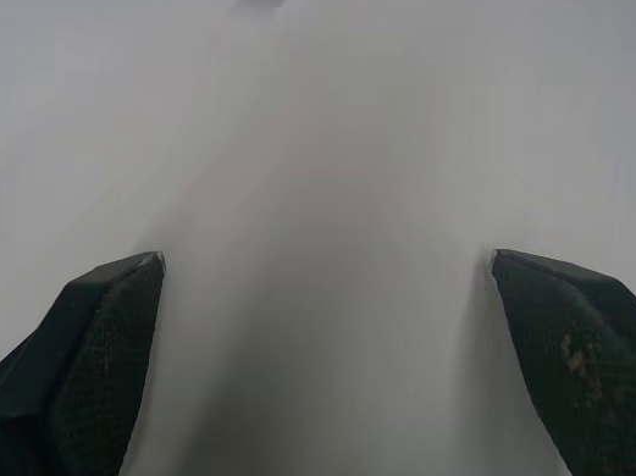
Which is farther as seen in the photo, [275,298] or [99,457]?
[275,298]

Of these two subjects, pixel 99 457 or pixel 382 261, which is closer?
pixel 99 457

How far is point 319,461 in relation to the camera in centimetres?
9.2

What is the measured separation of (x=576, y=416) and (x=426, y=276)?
0.138 ft

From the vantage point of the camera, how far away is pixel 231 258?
0.108 meters

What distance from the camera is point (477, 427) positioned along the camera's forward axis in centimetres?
9.6

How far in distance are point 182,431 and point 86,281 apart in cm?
3.7

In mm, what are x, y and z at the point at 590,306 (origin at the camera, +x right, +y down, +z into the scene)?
(38, 10, 70)

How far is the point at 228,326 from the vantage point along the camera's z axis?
102mm

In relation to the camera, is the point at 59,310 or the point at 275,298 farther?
the point at 275,298

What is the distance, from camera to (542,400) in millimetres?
83

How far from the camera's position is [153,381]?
9.6 centimetres

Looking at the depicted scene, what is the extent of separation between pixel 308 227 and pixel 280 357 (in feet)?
0.099

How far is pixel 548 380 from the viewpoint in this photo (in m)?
0.081

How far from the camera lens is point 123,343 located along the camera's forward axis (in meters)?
0.077

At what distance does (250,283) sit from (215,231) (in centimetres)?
1.5

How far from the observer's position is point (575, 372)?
0.074 meters

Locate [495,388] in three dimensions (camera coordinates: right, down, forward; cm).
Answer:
(3.5, 3.0, 10.0)

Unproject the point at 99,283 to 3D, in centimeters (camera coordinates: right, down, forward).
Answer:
(-3.4, 0.7, 7.3)

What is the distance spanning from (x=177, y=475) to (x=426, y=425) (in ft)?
0.158

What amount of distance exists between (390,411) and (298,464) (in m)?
0.020
